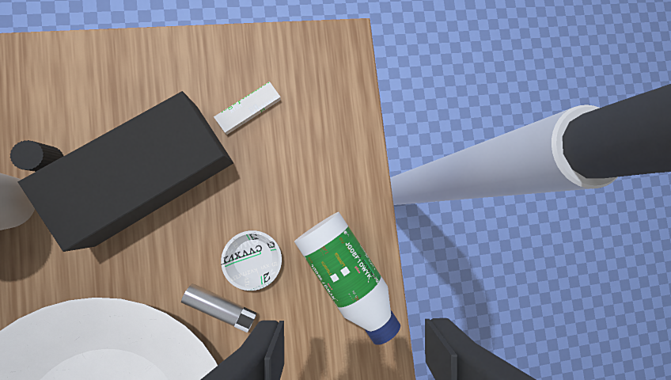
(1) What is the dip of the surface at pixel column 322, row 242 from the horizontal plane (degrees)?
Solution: 10
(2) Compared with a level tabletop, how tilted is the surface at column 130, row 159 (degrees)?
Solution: 0
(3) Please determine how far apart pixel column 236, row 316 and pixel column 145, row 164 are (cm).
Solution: 15.1
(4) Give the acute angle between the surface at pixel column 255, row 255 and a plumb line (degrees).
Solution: 90
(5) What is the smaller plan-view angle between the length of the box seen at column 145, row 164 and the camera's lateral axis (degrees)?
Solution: 33
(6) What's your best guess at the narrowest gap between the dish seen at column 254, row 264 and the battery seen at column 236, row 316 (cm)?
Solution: 1.5
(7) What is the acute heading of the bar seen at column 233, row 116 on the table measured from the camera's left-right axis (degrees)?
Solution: 36
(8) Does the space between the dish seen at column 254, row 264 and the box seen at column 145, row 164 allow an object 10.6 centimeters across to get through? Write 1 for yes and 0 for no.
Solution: 0
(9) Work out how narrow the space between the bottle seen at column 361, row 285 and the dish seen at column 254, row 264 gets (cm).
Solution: 1.7
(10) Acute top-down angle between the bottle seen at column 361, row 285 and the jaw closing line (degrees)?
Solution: 57
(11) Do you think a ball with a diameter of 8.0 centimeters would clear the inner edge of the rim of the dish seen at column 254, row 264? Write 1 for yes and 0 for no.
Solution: 0
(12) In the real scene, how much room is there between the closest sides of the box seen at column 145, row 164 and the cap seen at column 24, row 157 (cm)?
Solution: 1.2
